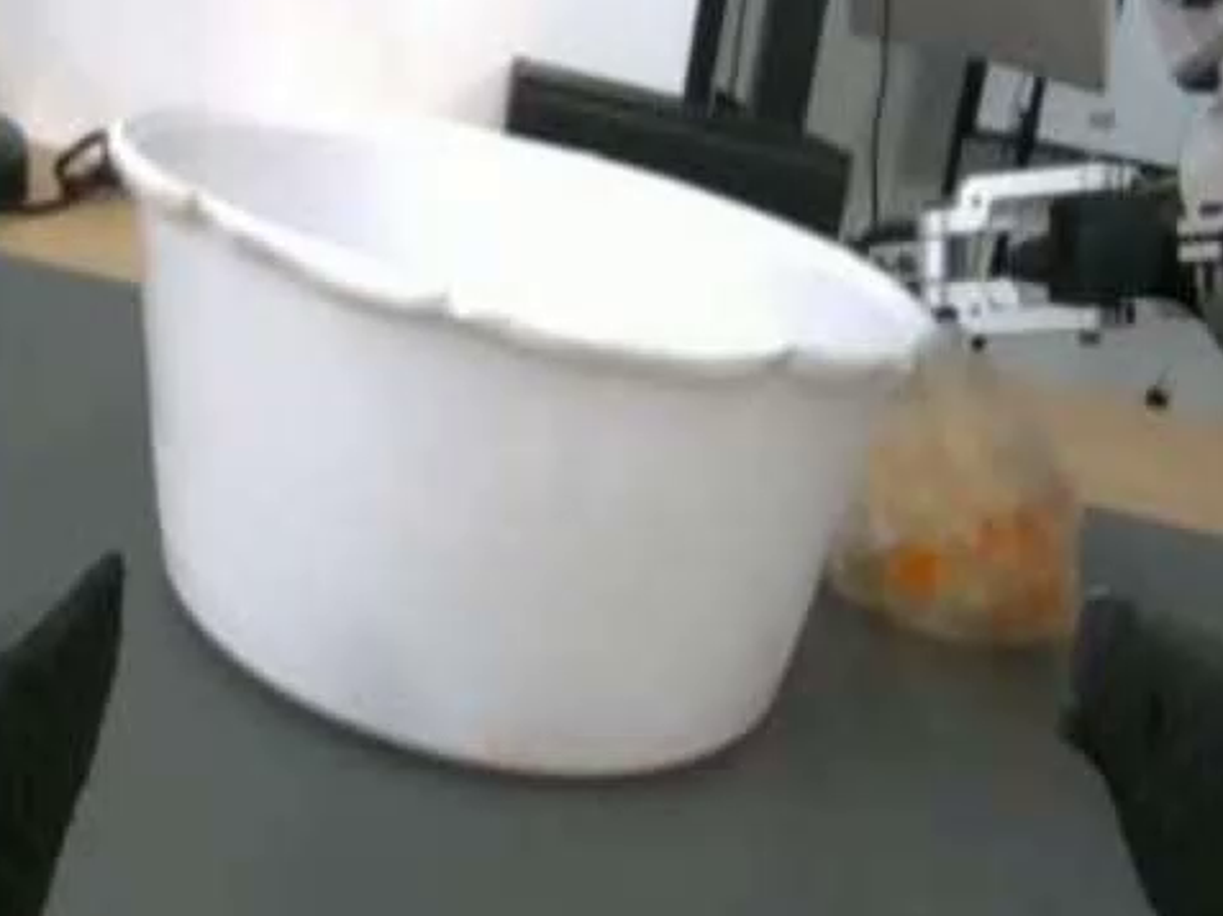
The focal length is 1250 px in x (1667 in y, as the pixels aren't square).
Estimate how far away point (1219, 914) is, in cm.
11.0
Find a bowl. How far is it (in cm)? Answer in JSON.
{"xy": [501, 481], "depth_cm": 28.7}
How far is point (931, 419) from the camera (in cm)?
42.7
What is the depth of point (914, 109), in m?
2.797
